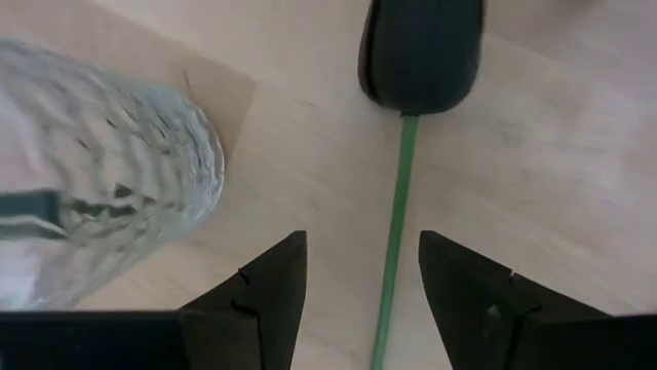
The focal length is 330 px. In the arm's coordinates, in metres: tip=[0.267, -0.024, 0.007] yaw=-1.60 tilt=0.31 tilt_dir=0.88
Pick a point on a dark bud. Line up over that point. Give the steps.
Dark bud: pixel (421, 46)
Going straight down, the gripper lands at: (369, 229)
Offset right in the image ~ 0.016 m
Offset up in the image ~ 0.061 m
Image right, in the arm's axes = (cos(yaw), sin(yaw)) = (cos(-1.60), sin(-1.60)) = (-0.029, -1.000)
Image up, in the arm's axes = (-sin(yaw), cos(yaw)) = (1.000, -0.029)
Move = offset right * image right + offset up * image up = 0.016 * (-0.029, -1.000) + 0.061 * (1.000, -0.029) = (0.061, -0.018) m
New position = tip + move = (0.267, -0.024) + (0.061, -0.018) = (0.328, -0.042) m
Length of the move = sqrt(0.061**2 + (-0.018)**2) = 0.064 m
Already lined up (within 0.02 m)? 0.064 >= 0.02, so no
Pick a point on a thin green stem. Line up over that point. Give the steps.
Thin green stem: pixel (395, 236)
Going straight down, the gripper lands at: (369, 229)
Offset right in the image ~ 0.010 m
Offset up in the image ~ -0.002 m
Image right, in the arm's axes = (cos(yaw), sin(yaw)) = (cos(-1.60), sin(-1.60)) = (-0.029, -1.000)
Image up, in the arm's axes = (-sin(yaw), cos(yaw)) = (1.000, -0.029)
Move = offset right * image right + offset up * image up = 0.010 * (-0.029, -1.000) + (-0.002) * (1.000, -0.029) = (-0.002, -0.010) m
New position = tip + move = (0.267, -0.024) + (-0.002, -0.010) = (0.265, -0.034) m
Length of the move = sqrt((-0.002)**2 + (-0.010)**2) = 0.010 m
Already lined up (within 0.02 m)? 0.010 < 0.02, so yes
